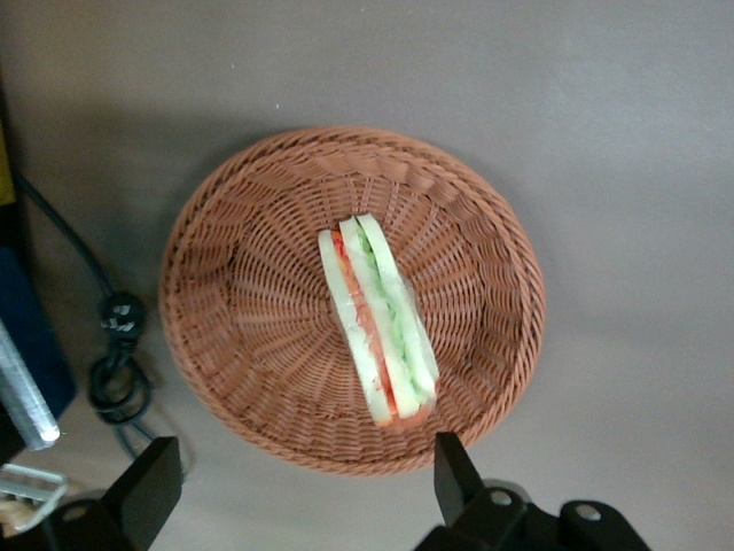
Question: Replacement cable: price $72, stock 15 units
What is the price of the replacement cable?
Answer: $72

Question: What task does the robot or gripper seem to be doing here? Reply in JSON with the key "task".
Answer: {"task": "picking up or placing food in a container"}

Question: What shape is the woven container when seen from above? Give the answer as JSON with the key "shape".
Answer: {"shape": "round"}

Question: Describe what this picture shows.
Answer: A layered sandwich lies in a round wicker basket on a grey surface, with a black cable and other items at the left and dark gripper parts along the bottom edge.

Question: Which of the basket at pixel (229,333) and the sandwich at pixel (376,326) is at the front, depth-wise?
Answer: the sandwich

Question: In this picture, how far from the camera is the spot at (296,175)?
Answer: about 331 millimeters

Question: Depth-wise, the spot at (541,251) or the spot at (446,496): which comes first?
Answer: the spot at (446,496)

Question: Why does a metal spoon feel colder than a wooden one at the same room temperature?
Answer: Metal conducts heat away from your hand faster than wood does.

